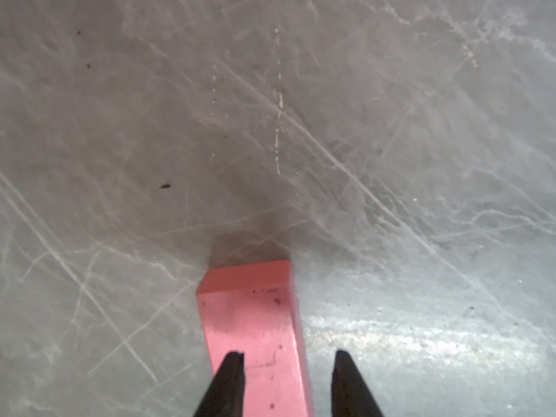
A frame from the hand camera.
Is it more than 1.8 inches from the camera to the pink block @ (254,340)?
Yep.
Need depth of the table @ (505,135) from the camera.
4.0 inches.
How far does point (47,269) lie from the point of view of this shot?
5.0 inches.
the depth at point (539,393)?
5.0 inches.
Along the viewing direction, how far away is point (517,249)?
4.4 inches.
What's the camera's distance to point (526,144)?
4.0 inches.
